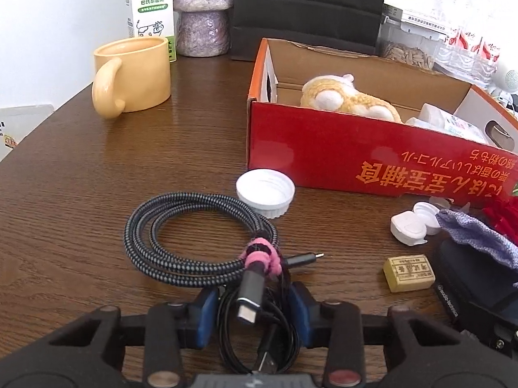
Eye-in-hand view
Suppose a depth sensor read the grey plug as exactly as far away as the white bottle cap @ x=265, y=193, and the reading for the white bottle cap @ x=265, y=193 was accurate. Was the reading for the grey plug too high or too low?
Too high
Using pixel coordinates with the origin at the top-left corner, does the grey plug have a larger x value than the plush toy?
No
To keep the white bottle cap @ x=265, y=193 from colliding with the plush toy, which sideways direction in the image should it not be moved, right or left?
Right
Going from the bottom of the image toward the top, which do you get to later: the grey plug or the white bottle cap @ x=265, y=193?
The white bottle cap
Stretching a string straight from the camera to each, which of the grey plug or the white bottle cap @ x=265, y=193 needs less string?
The grey plug
